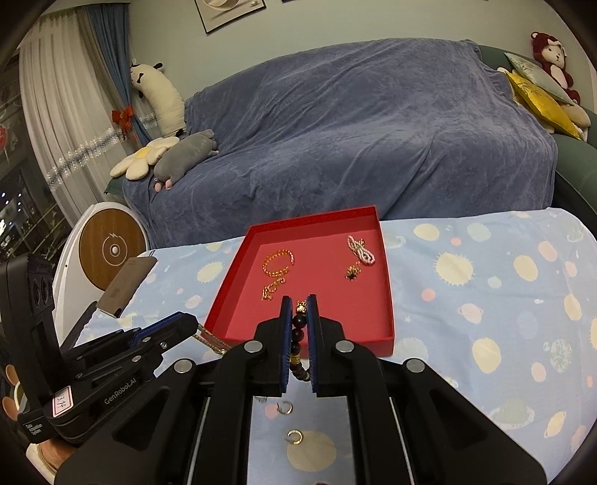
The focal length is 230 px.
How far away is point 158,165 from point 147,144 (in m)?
0.41

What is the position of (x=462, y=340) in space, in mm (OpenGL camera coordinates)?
(194, -116, -202)

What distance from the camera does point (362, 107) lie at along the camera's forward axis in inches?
37.00

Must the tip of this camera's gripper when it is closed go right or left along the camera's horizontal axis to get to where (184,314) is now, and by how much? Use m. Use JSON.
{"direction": "left", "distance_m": 0.093}

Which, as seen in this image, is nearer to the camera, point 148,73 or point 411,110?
point 411,110

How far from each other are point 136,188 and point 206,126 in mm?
634

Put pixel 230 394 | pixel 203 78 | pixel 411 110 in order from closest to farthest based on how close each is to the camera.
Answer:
pixel 230 394, pixel 411 110, pixel 203 78

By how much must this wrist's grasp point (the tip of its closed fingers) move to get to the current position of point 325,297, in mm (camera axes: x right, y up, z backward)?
(37, -42, -192)

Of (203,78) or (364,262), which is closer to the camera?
(364,262)

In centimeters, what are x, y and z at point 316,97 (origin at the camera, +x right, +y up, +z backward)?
(9.2, 72.9, -99.6)

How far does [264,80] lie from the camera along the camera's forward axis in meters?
1.14

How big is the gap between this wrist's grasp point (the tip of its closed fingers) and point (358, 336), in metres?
0.17

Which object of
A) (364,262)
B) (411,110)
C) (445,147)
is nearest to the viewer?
(364,262)

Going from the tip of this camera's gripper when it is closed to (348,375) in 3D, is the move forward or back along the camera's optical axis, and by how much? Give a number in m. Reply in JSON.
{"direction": "back", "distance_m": 0.061}

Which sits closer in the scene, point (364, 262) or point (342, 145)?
point (364, 262)

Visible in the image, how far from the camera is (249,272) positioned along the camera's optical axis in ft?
1.34

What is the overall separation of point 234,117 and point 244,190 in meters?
0.71

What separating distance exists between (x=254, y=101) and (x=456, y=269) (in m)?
1.34

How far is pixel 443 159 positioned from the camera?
648 millimetres

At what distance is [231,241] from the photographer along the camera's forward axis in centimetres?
50.0

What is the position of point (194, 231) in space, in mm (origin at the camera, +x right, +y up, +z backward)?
(-517, 52, -1065)

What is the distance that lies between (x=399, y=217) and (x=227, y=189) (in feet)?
2.27

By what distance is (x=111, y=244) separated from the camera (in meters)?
0.90

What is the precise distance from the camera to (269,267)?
0.40 m

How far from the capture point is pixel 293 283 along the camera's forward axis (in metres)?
0.36

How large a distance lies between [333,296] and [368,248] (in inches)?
4.08

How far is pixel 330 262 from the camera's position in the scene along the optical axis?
0.37m
